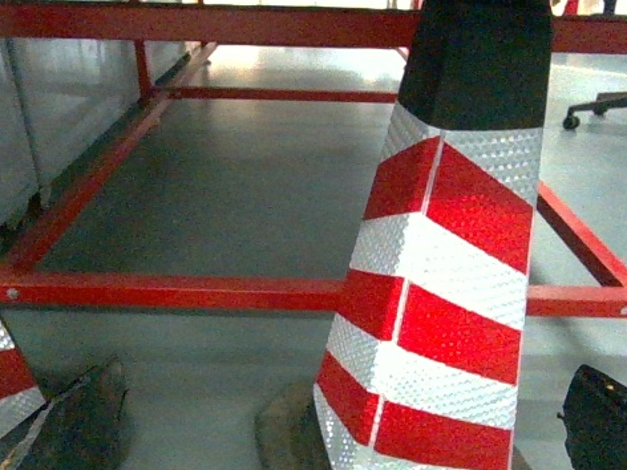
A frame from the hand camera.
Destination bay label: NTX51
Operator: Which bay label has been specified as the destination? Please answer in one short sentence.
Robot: The destination bay label is NTX51.
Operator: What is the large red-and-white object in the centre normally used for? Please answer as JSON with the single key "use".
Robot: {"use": "warning people of a hazard or marking off an area"}
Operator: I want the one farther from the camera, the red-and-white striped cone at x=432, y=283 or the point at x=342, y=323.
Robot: the point at x=342, y=323
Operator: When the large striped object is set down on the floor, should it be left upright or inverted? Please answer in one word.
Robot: Upright
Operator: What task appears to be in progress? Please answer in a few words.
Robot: Picking up or positioning a striped marker
